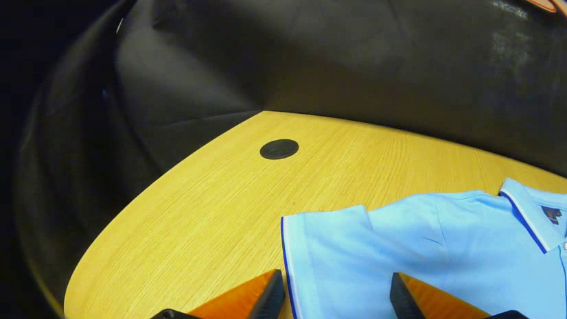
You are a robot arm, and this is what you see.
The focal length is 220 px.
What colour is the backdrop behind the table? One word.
Black
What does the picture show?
A light blue collared shirt lies on a wooden table in front of a black sheet, with orange and black gripper fingers at the bottom edge.
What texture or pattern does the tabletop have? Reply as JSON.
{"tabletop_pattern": "wood grain"}
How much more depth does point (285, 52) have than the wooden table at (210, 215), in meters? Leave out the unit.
0.107
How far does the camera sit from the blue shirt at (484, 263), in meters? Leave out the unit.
0.100
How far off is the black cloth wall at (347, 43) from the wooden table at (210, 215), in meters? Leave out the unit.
0.282
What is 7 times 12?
7 times 12 is 84.
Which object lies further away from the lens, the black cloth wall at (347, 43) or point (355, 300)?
black cloth wall at (347, 43)
